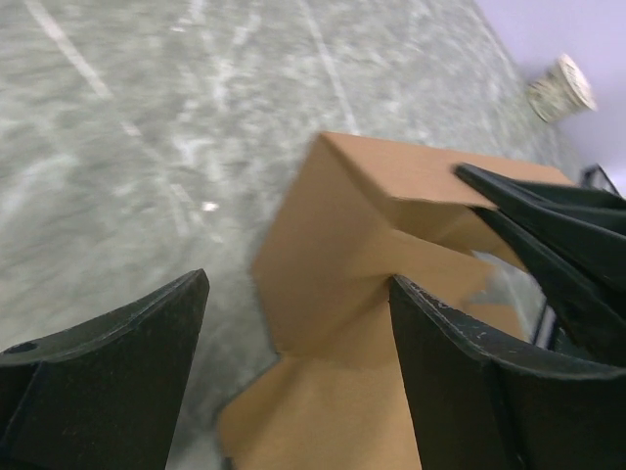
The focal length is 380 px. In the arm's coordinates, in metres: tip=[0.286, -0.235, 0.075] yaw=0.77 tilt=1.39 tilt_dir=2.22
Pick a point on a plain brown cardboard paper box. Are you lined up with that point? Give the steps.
Plain brown cardboard paper box: at (375, 210)
Where the gripper would land if lowered straight down: (234, 318)
Offset right in the picture ≈ 0.009 m
Offset up in the picture ≈ 0.018 m
Picture right, in the arm's axes = (cos(yaw), sin(yaw)) = (cos(0.77), sin(0.77)) = (0.718, 0.696)
Picture up, in the arm's axes = (-sin(yaw), cos(yaw)) = (-0.696, 0.718)
Move = offset right × picture right + offset up × picture up = 0.009 × (0.718, 0.696) + 0.018 × (-0.696, 0.718) = (-0.006, 0.019) m
Goal = tip + move = (0.286, -0.235) + (-0.006, 0.019) = (0.280, -0.216) m
Length of the move = √((-0.006)² + 0.019²) = 0.01992 m
Lined up (within 0.02 m)? 0.01992 < 0.02, so yes
